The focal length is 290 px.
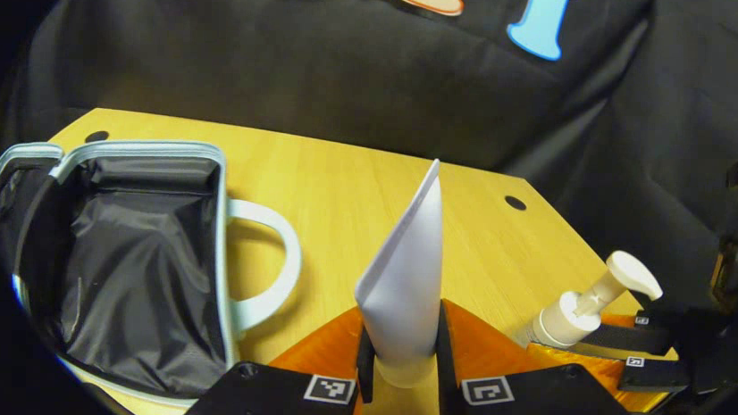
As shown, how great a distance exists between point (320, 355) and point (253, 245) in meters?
0.232

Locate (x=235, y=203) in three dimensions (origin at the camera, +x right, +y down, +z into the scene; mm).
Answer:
(-138, -3, 271)

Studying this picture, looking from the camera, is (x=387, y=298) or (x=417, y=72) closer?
(x=387, y=298)

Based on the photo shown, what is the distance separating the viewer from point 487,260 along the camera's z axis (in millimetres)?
382

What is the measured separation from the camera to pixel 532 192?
643 mm

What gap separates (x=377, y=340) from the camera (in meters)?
0.101

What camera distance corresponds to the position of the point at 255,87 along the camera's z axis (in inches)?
17.98

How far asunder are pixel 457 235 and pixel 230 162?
0.382 m

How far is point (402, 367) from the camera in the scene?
0.369 ft

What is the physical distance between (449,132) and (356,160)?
22.7cm

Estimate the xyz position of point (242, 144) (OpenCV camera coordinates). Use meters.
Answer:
(-0.234, -0.124, 0.474)

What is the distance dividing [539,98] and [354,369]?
71.6cm

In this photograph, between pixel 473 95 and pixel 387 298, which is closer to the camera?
pixel 387 298

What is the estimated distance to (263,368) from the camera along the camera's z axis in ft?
0.247

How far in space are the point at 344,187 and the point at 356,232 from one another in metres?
0.111

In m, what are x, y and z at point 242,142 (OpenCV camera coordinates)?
(-0.237, -0.129, 0.479)

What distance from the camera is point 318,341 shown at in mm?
104

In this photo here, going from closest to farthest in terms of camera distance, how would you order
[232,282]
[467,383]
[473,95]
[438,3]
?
[467,383] < [232,282] < [438,3] < [473,95]

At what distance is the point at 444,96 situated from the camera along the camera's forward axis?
527 millimetres

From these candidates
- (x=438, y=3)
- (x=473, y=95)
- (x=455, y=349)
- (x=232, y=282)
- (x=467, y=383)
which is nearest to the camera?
(x=467, y=383)

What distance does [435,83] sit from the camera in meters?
0.500

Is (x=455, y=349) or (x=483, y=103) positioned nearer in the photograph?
(x=455, y=349)

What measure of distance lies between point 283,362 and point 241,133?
0.518 metres
